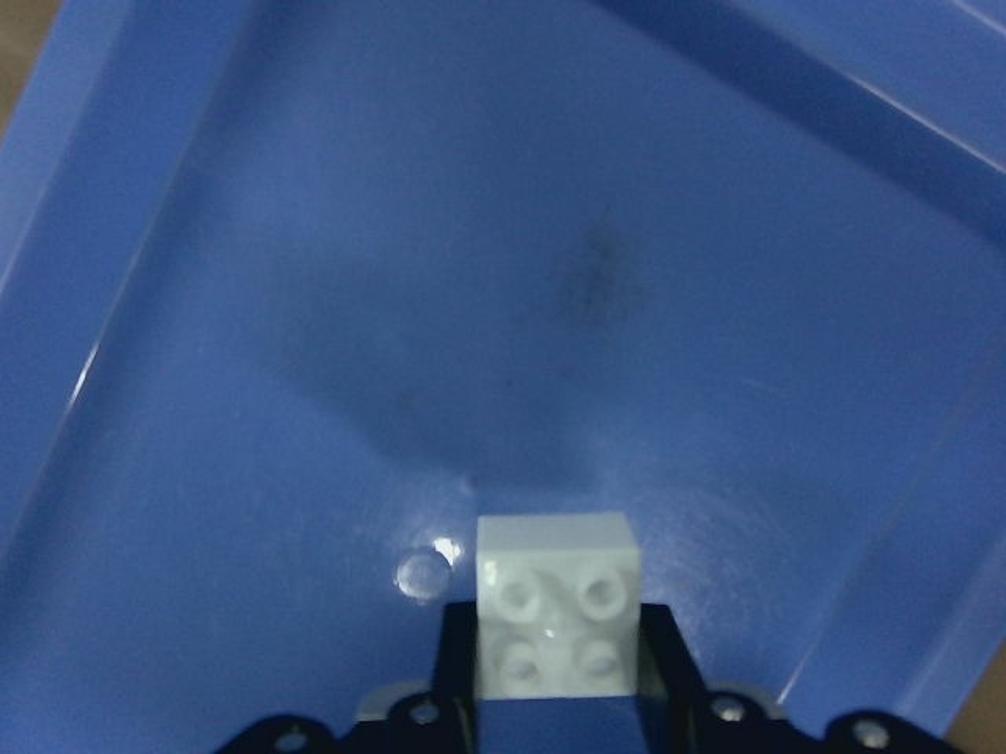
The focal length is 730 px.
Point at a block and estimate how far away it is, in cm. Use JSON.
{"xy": [557, 577], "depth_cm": 14.2}
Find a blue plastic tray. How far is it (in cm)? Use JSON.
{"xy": [368, 275], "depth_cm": 19.3}
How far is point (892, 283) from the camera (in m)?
0.19
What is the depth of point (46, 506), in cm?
18.9
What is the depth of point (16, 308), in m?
0.17
